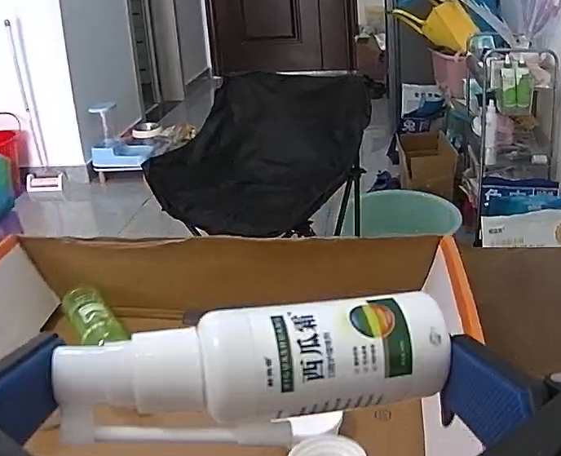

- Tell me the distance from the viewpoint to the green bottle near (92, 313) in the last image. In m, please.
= 0.41
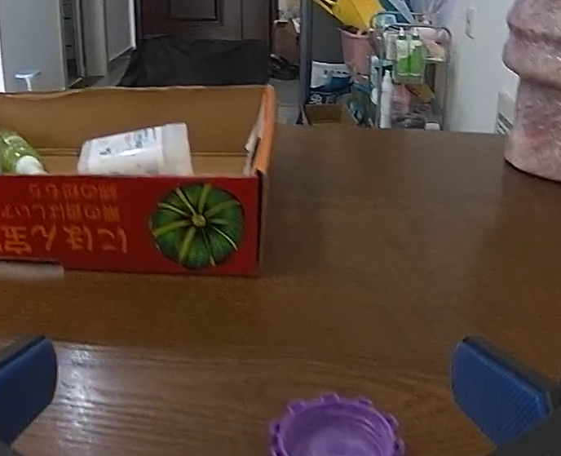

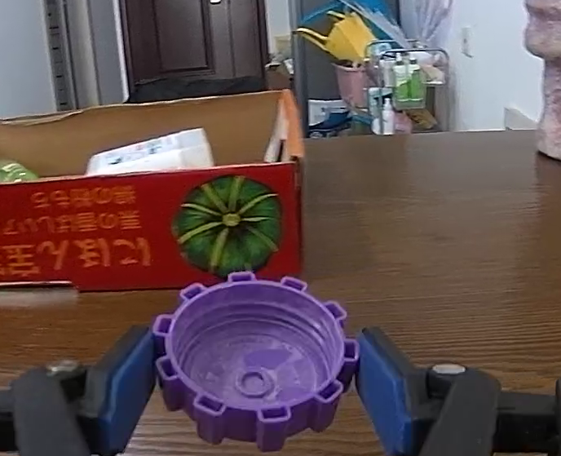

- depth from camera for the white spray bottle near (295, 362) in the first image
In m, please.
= 0.12
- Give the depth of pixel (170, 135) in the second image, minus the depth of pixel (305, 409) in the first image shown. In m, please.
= 0.32
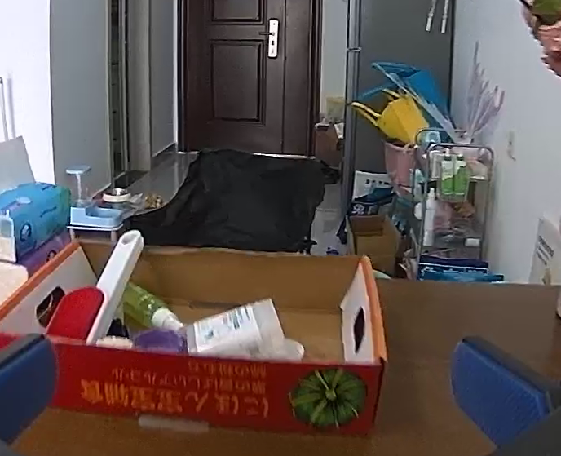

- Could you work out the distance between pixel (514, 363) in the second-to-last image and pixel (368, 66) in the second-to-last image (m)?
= 2.07
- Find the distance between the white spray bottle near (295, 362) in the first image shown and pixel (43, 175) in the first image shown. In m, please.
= 2.96
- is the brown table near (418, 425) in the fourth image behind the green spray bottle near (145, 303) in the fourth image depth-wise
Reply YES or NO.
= NO
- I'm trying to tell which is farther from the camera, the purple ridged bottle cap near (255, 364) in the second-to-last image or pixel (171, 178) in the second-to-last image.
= pixel (171, 178) in the second-to-last image
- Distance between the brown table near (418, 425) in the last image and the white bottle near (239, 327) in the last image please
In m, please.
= 0.18
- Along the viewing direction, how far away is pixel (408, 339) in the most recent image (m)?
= 0.62
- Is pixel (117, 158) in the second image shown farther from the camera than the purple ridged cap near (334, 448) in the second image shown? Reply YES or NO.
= YES
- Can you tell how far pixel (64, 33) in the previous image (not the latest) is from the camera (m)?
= 3.63
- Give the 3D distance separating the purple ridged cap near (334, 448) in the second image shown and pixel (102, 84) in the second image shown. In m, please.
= 3.93
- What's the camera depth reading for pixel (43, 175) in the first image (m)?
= 2.83
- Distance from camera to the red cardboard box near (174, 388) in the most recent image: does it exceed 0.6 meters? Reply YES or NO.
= NO
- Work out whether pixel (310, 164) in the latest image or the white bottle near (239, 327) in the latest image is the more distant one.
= pixel (310, 164) in the latest image
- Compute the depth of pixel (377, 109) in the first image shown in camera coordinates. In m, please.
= 3.45
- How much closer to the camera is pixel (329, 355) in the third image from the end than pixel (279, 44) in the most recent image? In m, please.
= 4.41
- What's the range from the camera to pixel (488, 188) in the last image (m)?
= 2.13
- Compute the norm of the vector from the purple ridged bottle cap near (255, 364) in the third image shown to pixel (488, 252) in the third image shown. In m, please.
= 0.25
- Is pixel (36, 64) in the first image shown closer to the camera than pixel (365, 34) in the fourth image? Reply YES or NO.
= YES
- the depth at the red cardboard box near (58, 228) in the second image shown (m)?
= 0.37
